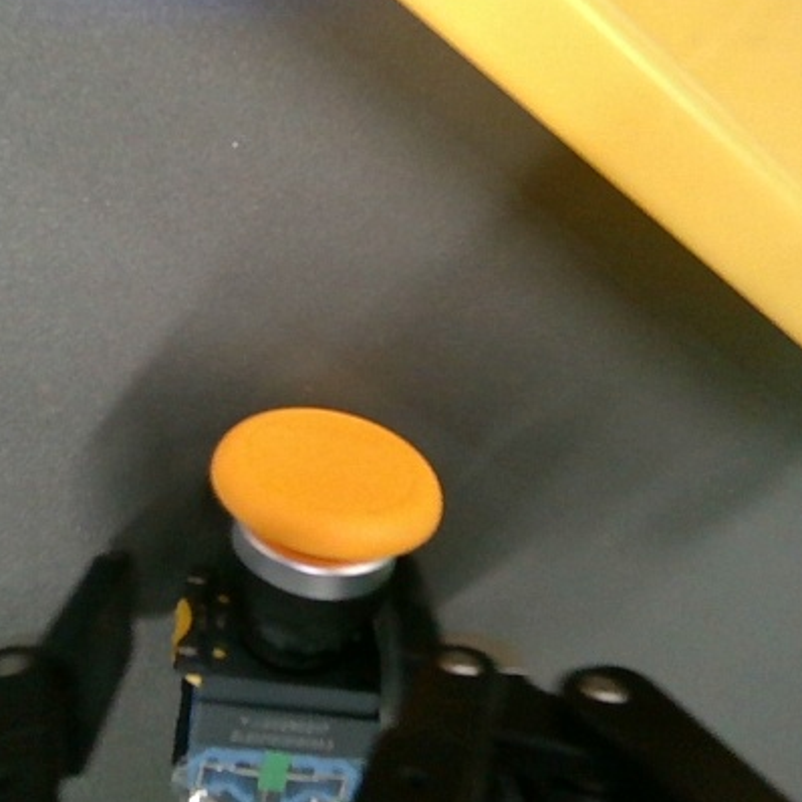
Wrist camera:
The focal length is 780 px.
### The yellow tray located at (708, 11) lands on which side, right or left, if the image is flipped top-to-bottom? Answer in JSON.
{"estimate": "right"}

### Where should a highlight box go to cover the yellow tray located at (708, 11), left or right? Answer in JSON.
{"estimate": "right"}

